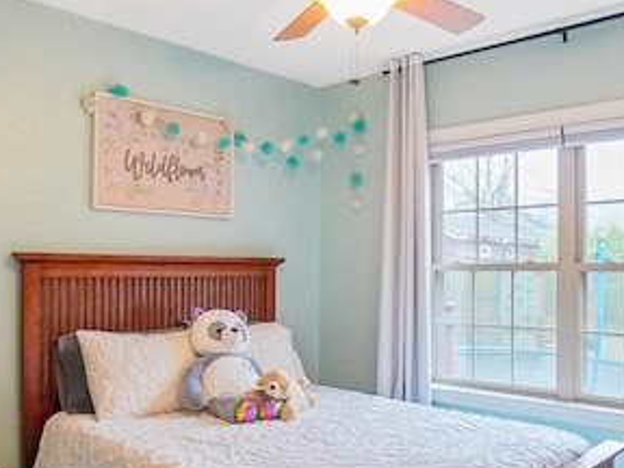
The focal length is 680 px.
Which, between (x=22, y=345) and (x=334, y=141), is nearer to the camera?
(x=22, y=345)

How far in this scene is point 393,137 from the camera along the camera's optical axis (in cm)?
374

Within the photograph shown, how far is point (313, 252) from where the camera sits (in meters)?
4.23

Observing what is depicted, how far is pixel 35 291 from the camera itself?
2911mm

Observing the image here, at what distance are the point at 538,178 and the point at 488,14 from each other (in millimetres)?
877

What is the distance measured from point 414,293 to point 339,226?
76cm

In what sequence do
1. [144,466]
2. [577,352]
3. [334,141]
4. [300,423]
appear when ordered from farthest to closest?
[334,141]
[577,352]
[300,423]
[144,466]

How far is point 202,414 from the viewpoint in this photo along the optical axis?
2.82 m

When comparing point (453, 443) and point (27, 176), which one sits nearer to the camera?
point (453, 443)

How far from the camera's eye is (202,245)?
11.9ft

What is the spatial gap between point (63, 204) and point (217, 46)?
114 cm

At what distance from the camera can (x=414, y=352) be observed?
3.58 metres

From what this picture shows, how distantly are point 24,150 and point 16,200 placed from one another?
22 cm

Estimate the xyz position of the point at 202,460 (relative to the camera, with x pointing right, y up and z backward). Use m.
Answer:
(-0.36, -0.74, -2.20)

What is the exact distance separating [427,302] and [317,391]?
750 mm

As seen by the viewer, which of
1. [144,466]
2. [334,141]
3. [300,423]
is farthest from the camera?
[334,141]

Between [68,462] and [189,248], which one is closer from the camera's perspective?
[68,462]

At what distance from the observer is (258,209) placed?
392 centimetres

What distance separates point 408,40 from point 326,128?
0.89m

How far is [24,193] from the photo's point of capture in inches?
116

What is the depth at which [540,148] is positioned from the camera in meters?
3.32

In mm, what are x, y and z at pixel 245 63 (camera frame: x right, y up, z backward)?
(-368, 946, -3813)

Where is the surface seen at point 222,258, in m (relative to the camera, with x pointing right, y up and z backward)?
(-0.48, -0.14, -3.61)
